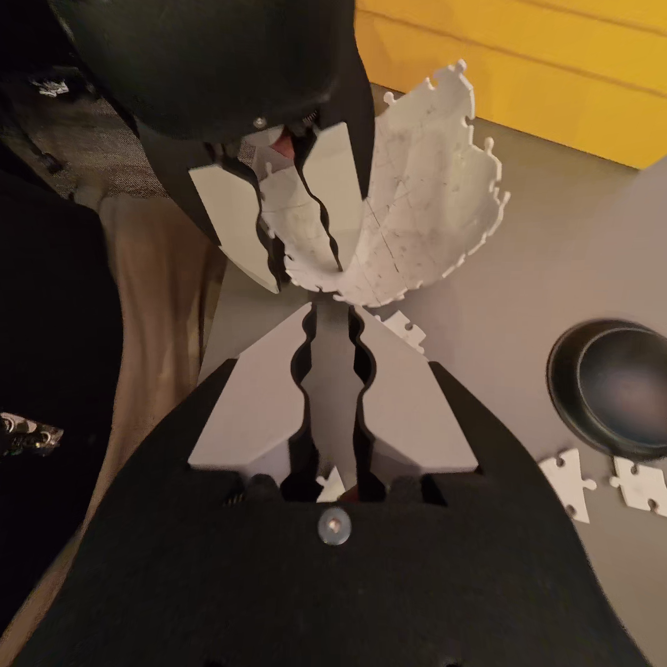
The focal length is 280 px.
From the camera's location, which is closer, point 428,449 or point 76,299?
point 428,449

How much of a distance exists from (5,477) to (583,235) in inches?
15.15

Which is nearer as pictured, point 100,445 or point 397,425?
point 397,425

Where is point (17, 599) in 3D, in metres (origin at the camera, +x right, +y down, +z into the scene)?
(-0.191, 0.161, 0.169)

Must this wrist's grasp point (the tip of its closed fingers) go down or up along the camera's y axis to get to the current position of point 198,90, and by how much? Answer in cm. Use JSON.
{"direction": "up", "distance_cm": 3.0}

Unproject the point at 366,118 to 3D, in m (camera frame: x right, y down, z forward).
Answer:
(0.015, -0.097, 0.126)

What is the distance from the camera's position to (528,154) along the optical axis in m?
0.23

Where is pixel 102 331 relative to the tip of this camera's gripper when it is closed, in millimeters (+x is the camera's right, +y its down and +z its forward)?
(-167, 13, 49)

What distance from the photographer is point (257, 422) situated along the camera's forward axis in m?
0.07

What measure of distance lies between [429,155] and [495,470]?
19.3 cm

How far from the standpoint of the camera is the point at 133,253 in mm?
234

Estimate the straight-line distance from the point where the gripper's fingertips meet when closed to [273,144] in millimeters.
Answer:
98

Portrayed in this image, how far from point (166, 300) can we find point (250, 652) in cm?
24.5

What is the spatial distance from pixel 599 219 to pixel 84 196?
1.429 ft

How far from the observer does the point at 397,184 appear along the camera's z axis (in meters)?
0.20

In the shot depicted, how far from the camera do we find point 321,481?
178mm

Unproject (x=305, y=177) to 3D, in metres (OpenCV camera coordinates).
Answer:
(-0.014, -0.077, 0.139)

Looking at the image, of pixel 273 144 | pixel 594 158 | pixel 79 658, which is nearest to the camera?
pixel 79 658

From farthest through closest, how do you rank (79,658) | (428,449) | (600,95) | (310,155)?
(600,95) → (310,155) → (428,449) → (79,658)

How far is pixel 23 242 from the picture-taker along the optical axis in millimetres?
170

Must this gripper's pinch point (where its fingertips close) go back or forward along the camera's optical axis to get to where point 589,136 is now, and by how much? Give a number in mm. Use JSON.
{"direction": "forward", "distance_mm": 57}

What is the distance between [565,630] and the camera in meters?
0.04

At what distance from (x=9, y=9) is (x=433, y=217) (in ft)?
0.97

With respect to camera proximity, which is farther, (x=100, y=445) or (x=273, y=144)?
(x=100, y=445)

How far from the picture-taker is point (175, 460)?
0.06 meters

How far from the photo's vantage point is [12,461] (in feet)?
0.46

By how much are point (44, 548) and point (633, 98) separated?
18.29 inches
